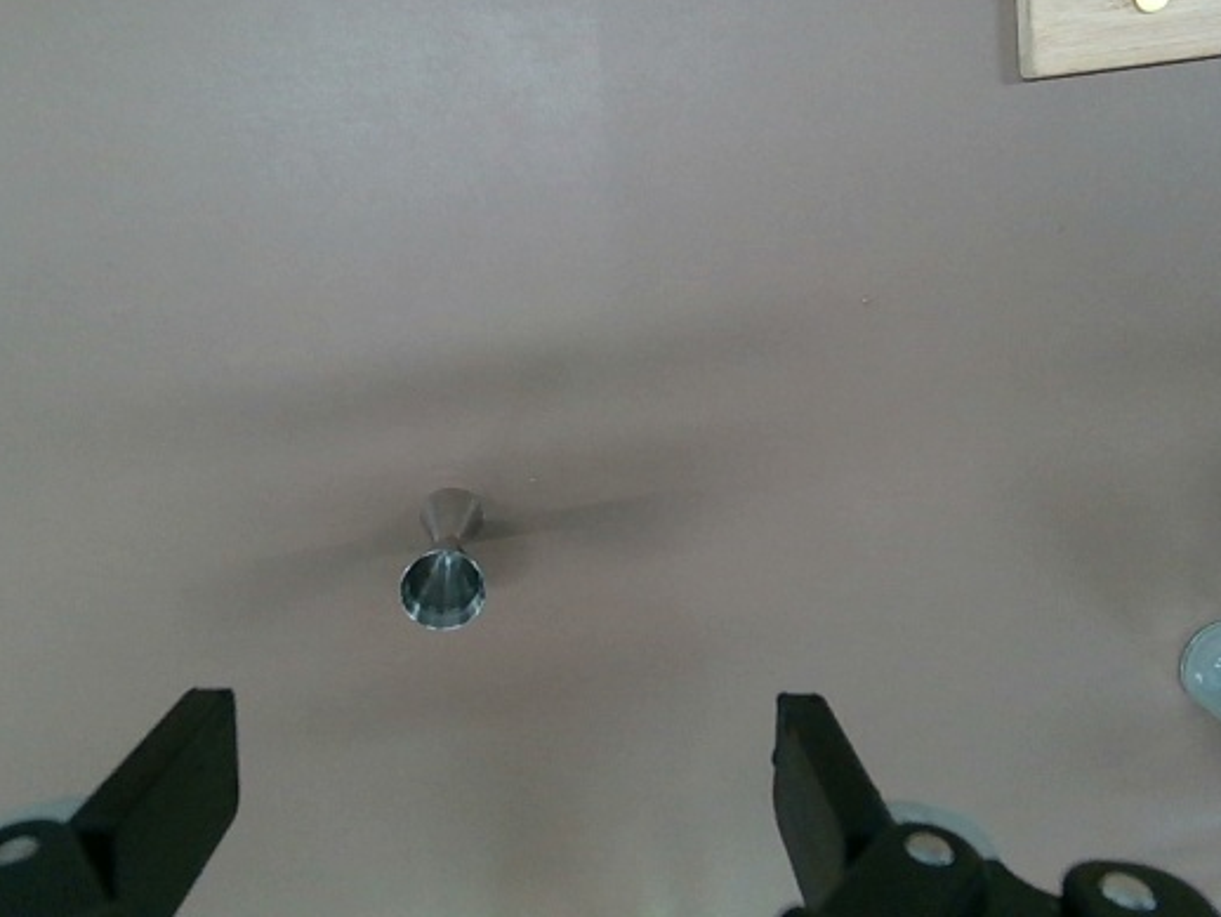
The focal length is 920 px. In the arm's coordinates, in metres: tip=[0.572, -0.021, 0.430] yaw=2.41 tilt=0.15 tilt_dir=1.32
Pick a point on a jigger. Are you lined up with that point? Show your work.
Jigger: at (444, 576)
Where the gripper would land: (504, 308)
Gap right in the picture ≈ -0.039 m
Gap up in the picture ≈ -0.142 m
Picture right, in the arm's axes = (cos(yaw), sin(yaw)) = (cos(2.41), sin(2.41)) = (-0.744, 0.668)
Picture up, in the arm's axes = (-sin(yaw), cos(yaw)) = (-0.668, -0.744)
Move = gap right × picture right + gap up × picture up = -0.039 × (-0.744, 0.668) + (-0.142) × (-0.668, -0.744) = (0.124, 0.080) m
Goal = tip + move = (0.572, -0.021) + (0.124, 0.080) = (0.696, 0.059) m
Length of the move = √(0.124² + 0.080²) = 0.148 m
Lined up (within 0.02 m)? 0.148 ≥ 0.02, so no
